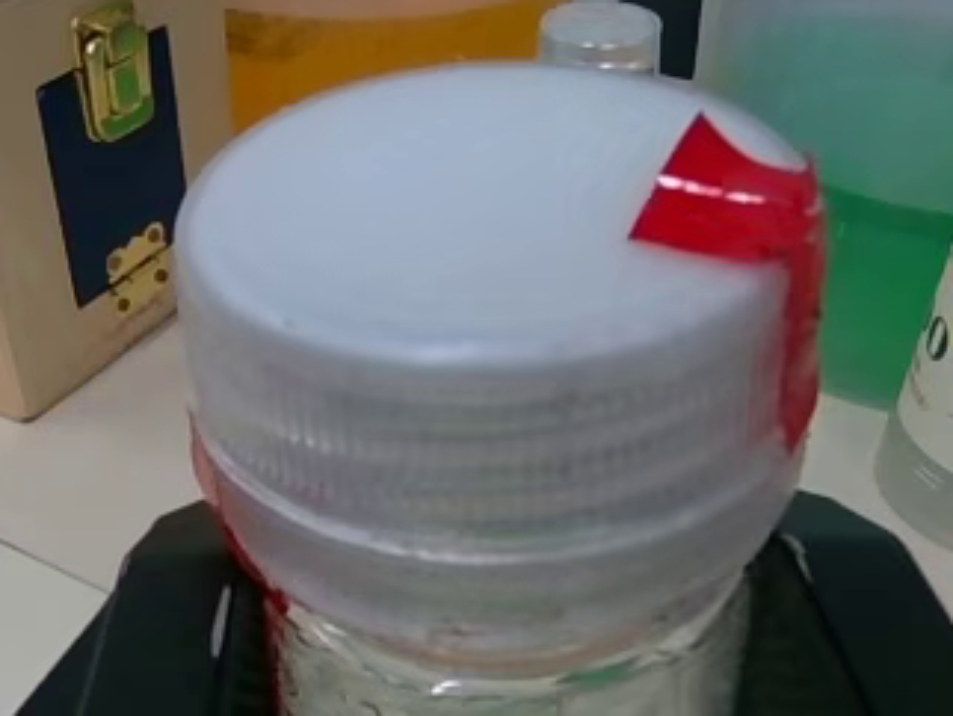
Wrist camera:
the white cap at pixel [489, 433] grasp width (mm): 32
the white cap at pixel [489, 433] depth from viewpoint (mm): 57
